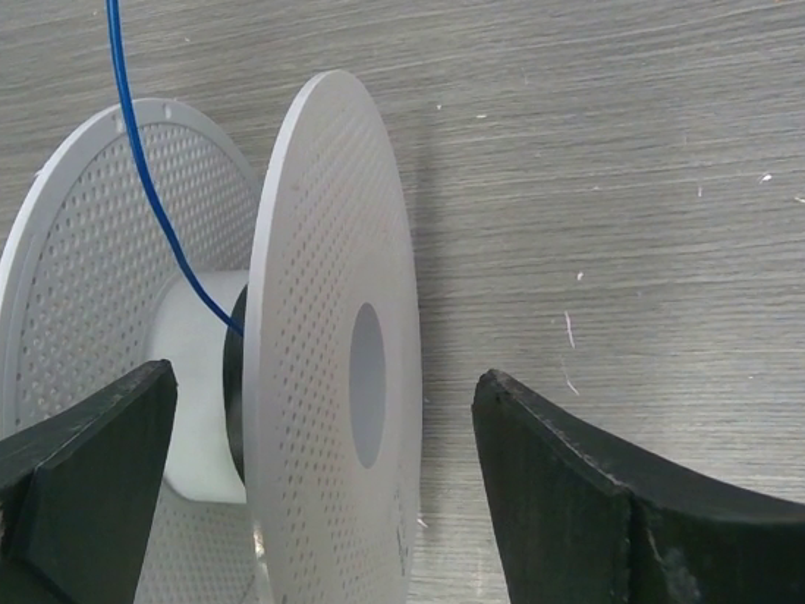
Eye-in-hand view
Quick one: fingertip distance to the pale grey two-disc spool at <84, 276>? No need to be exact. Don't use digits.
Seven centimetres

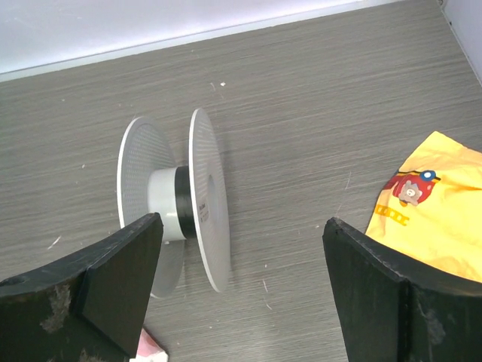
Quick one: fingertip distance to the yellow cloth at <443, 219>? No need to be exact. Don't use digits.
Thirty-five centimetres

